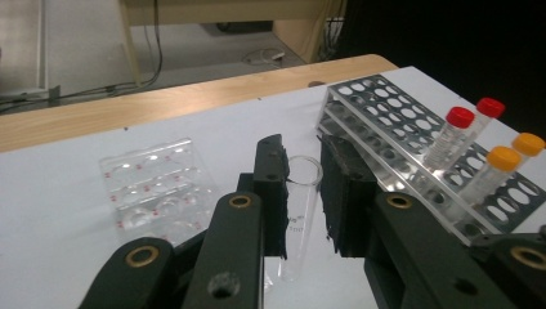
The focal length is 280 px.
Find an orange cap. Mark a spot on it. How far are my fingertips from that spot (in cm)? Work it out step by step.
Where the fingertips would meet: at (296, 173), depth ≈ 11.4 cm
Orange cap: at (502, 157), depth ≈ 22.6 cm
Forward = object depth - fingertip depth = 22.6 - 11.4 = 11.2 cm
Right of the fingertips ≈ 17.8 cm
Down from the fingertips ≈ -0.5 cm
Total distance = sqrt(forward^2 + right^2 + down^2) = sqrt(11.2^2 + 17.8^2 + (-0.5)^2) = 21.0 cm
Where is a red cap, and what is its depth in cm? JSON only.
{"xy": [460, 117], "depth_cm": 24.7}
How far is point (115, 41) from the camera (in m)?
1.89
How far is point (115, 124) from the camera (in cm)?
39.3
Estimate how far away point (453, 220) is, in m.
0.28
